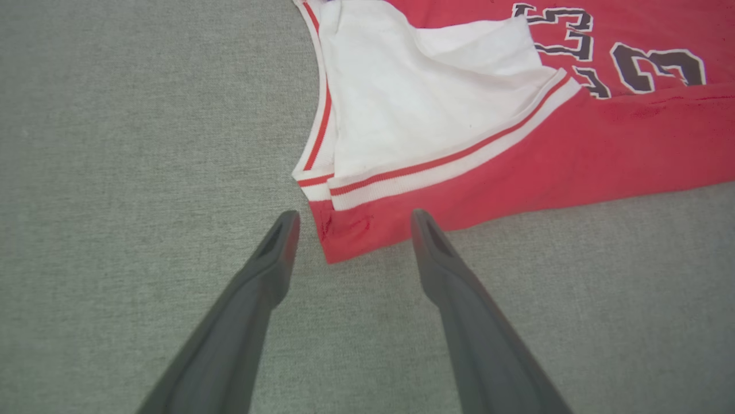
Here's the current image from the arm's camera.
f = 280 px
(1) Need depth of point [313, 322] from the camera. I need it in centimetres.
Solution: About 14.0 centimeters.
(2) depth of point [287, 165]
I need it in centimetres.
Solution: 15.9 centimeters.
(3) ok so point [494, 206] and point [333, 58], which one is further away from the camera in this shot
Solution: Probably point [333, 58].
